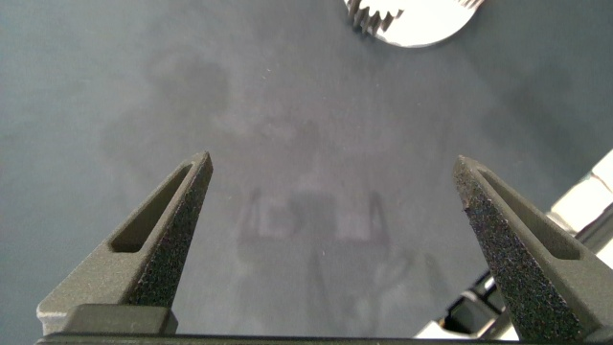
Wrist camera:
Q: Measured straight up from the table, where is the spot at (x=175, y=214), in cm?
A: ~18.6cm
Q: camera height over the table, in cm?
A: ~27.8cm
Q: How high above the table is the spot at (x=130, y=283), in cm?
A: ~20.7cm
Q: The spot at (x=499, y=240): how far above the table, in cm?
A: ~18.8cm
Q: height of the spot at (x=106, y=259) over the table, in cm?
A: ~20.1cm
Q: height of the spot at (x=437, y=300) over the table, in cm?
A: ~0.0cm
